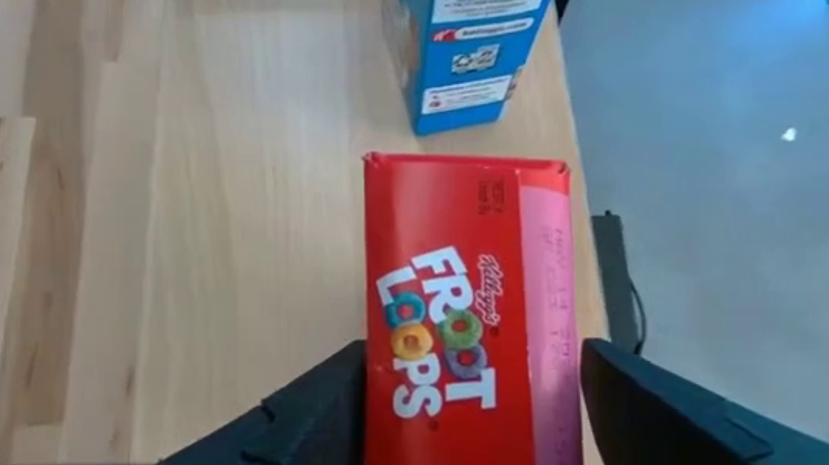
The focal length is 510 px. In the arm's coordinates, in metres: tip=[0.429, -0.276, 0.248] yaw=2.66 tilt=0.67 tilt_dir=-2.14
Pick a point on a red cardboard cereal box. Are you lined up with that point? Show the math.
Red cardboard cereal box: pixel (473, 464)
Spot straight below the gripper: (483, 358)
Gap right in the image ≈ -0.005 m
Gap up in the image ≈ -0.020 m
Image right, in the arm's axes = (cos(yaw), sin(yaw)) = (cos(2.66), sin(2.66)) = (-0.886, 0.463)
Image up, in the arm's axes = (-sin(yaw), cos(yaw)) = (-0.463, -0.886)
Move = gap right × image right + gap up × image up = -0.005 × (-0.886, 0.463) + (-0.020) × (-0.463, -0.886) = (0.014, 0.015) m
Target = tip + move = (0.429, -0.276) + (0.014, 0.015) = (0.443, -0.261) m
Length of the move = √(0.014² + 0.015²) = 0.021 m
Lined up (within 0.02 m)? 0.021 ≥ 0.02, so no
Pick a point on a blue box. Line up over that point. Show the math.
Blue box: pixel (459, 33)
Spot straight below the gripper: (483, 358)
Gap right in the image ≈ -0.001 m
Gap up in the image ≈ 0.114 m
Image right, in the arm's axes = (cos(yaw), sin(yaw)) = (cos(2.66), sin(2.66)) = (-0.886, 0.463)
Image up, in the arm's axes = (-sin(yaw), cos(yaw)) = (-0.463, -0.886)
Move = gap right × image right + gap up × image up = -0.001 × (-0.886, 0.463) + 0.114 × (-0.463, -0.886) = (-0.052, -0.101) m
Target = tip + move = (0.429, -0.276) + (-0.052, -0.101) = (0.377, -0.377) m
Length of the move = √((-0.052)² + (-0.101)²) = 0.114 m
Lined up before moving (within 0.02 m)? 0.114 ≥ 0.02, so no
